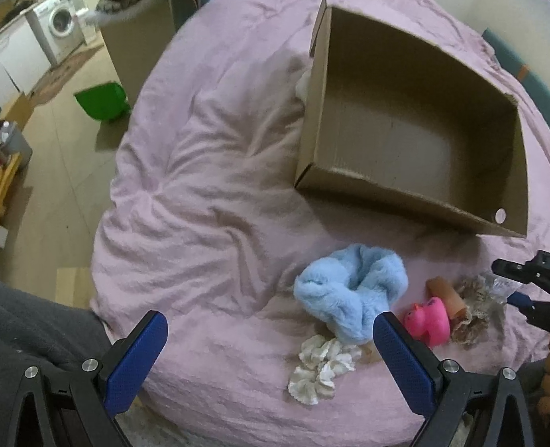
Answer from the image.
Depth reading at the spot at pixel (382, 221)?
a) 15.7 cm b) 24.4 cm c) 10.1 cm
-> b) 24.4 cm
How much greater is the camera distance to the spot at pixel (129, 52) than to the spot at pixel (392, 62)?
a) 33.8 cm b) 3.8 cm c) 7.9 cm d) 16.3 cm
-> a) 33.8 cm
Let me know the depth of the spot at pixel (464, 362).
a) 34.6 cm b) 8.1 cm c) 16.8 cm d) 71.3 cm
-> c) 16.8 cm
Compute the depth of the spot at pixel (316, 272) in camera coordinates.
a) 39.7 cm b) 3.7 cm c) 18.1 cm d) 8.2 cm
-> c) 18.1 cm
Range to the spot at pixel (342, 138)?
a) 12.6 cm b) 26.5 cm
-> b) 26.5 cm
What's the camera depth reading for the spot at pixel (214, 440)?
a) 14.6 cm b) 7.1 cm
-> a) 14.6 cm
